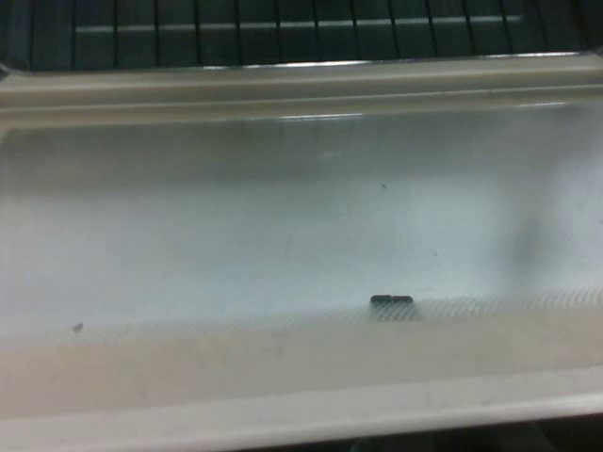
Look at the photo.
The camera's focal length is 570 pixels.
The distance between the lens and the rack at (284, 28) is 35.7 cm.
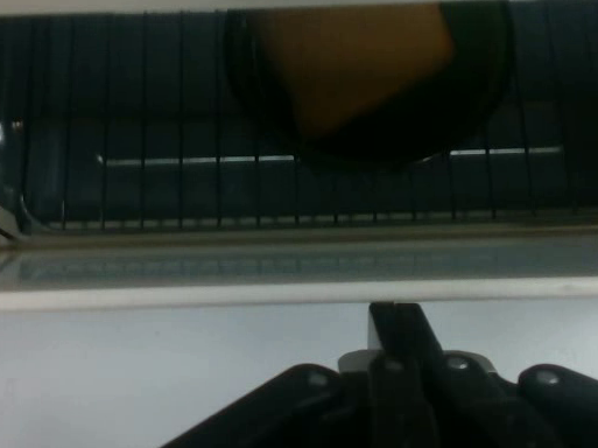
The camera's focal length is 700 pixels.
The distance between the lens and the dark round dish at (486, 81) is 39.7 cm.
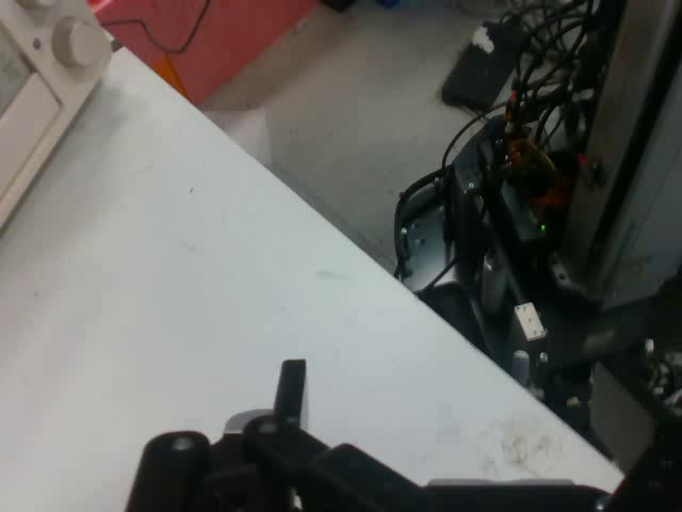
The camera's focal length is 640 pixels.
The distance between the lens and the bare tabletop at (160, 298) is 48.8 cm.
